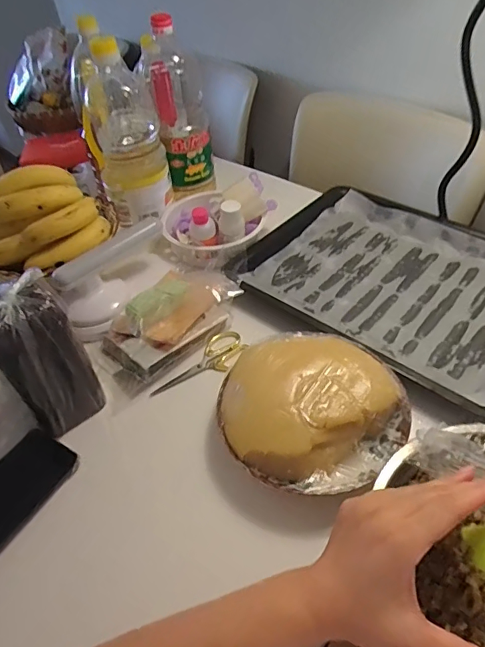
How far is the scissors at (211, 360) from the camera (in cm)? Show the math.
Edges: (155, 395), (226, 331)
True size across the line of sight ≈ 11.8 cm
Size in the image = √((226 - 155)² + (395 - 331)²) = 96 px
Focal length ≈ 460 px
Distance from the camera = focal length · true size / size in the image = 460 · 11.8 / 96 = 56.5 cm
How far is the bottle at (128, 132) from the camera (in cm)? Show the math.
Edges: (104, 36), (146, 218)
True size across the line of sight ≈ 28.1 cm
Size in the image = √((146 - 104)² + (218 - 36)²) = 187 px
Distance from the camera = focal length · true size / size in the image = 460 · 28.1 / 187 = 69.1 cm
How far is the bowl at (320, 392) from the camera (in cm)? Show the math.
Edges: (215, 413), (411, 413)
True size across the line of sight ≈ 20.3 cm
Size in the image = 411 - 215 = 196 px
Distance from the camera = focal length · true size / size in the image = 460 · 20.3 / 196 = 47.6 cm
